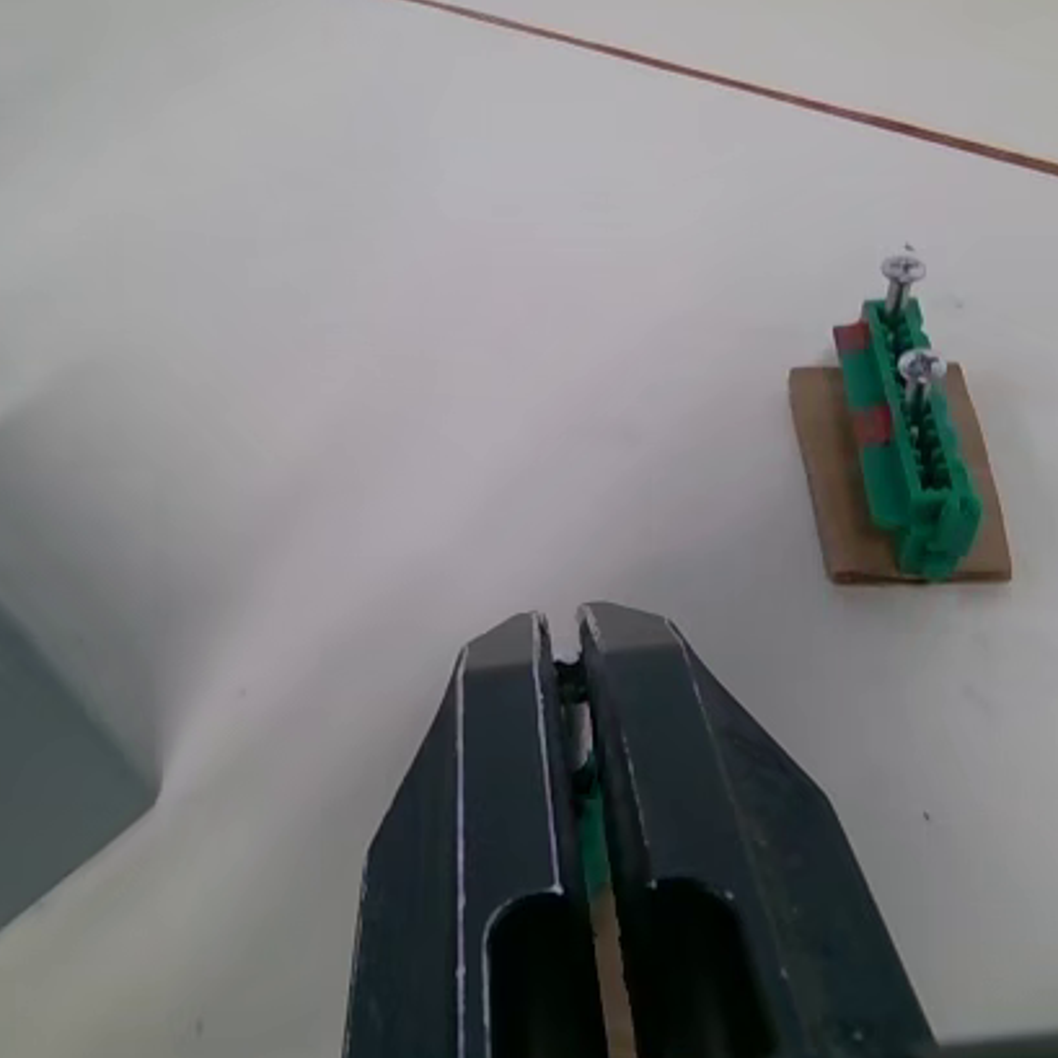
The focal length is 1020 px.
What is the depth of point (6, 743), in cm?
11.7
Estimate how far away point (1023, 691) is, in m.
0.139
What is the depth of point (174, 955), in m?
0.130
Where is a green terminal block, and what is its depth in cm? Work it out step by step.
Location: (919, 490)
Edge pixels: (860, 454), (952, 425)
Size in the image = sqrt((952 - 860)**2 + (454 - 425)**2) = 96 px
Real size ~ 1.3 cm
Depth = focal length * real size / size in the image = 1020 * 1.3 / 96 = 13.8 cm
